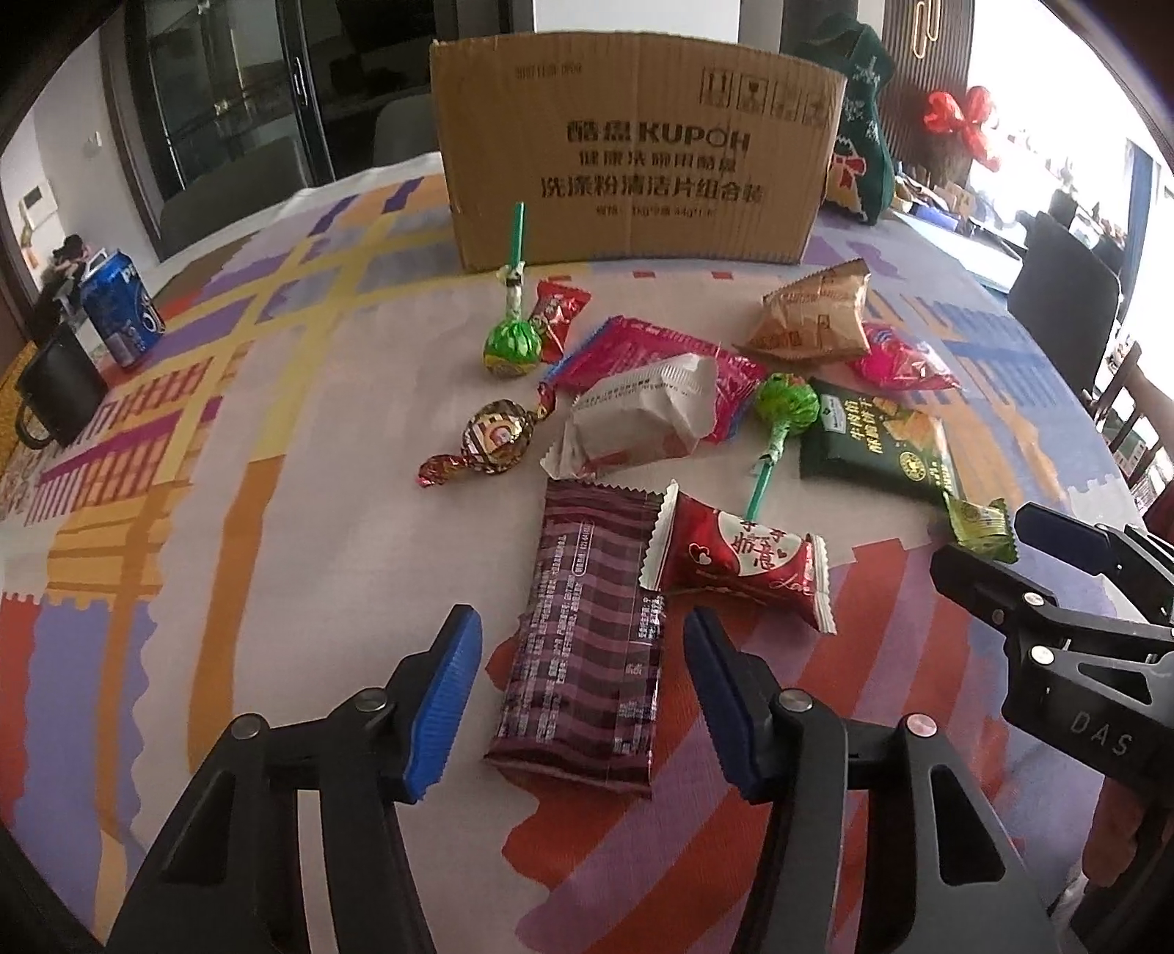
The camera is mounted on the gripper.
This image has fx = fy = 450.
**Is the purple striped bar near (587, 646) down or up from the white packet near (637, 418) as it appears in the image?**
Down

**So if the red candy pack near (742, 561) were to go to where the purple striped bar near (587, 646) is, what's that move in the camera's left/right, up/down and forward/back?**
Left by 45 mm, then down by 23 mm, then back by 1 mm

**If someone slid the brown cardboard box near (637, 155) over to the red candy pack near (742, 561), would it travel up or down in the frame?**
Down

